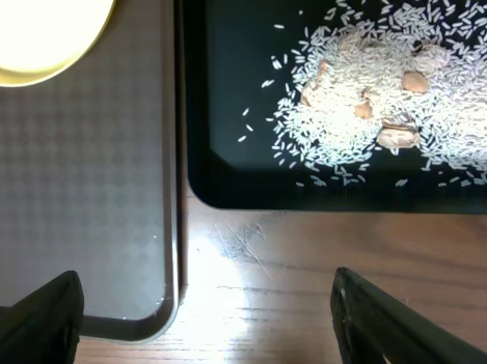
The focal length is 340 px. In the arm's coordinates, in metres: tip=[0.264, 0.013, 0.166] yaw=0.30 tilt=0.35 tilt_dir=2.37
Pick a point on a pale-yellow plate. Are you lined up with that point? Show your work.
Pale-yellow plate: at (10, 35)
Going straight down, the gripper lands at: (238, 196)
Error right in the picture ≈ -0.192 m
Error up in the picture ≈ 0.126 m
Picture right, in the arm's axes = (cos(yaw), sin(yaw)) = (cos(0.30), sin(0.30)) = (0.955, 0.296)
Picture up, in the arm's axes = (-sin(yaw), cos(yaw)) = (-0.296, 0.955)
Move = error right × picture right + error up × picture up = -0.192 × (0.955, 0.296) + 0.126 × (-0.296, 0.955) = (-0.221, 0.063) m
Target = tip + move = (0.264, 0.013) + (-0.221, 0.063) = (0.043, 0.076) m
Distance to move = √((-0.221)² + 0.063²) = 0.230 m
Lined up (within 0.02 m)? 0.230 ≥ 0.02, so no
